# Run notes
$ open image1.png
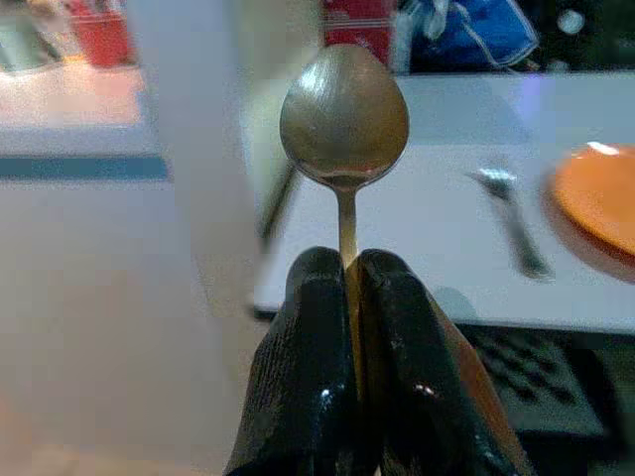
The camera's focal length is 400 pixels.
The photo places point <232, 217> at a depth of 435 mm.
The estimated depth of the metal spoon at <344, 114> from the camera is 119 mm.
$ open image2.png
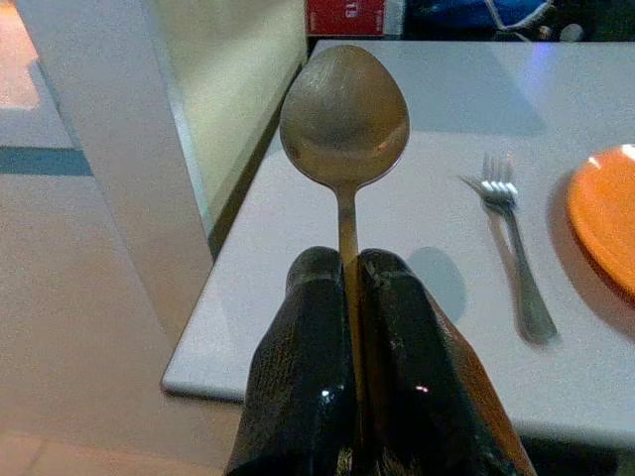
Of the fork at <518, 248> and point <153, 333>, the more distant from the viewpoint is point <153, 333>.
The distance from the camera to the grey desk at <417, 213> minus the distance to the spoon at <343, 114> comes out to 182 mm.
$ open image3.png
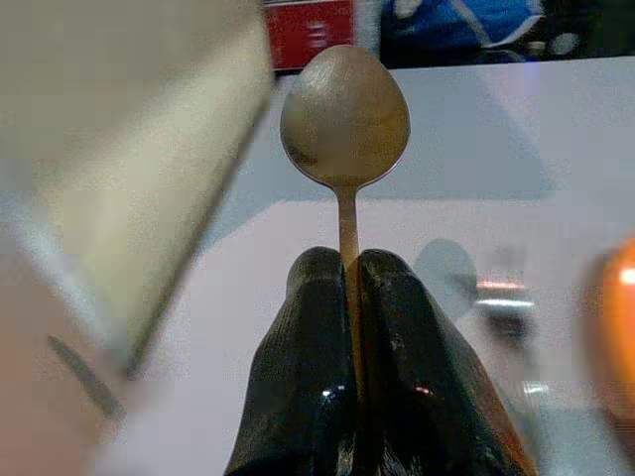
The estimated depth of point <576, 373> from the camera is 197 mm.
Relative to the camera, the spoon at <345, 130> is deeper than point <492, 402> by 62 mm.
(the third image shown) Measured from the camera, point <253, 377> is 65 mm away.
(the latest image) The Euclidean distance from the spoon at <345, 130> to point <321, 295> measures 65 mm.
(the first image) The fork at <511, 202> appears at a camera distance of 373 mm.
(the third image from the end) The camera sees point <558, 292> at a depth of 279 mm.
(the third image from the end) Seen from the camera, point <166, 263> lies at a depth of 500 mm.
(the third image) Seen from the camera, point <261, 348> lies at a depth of 70 mm.
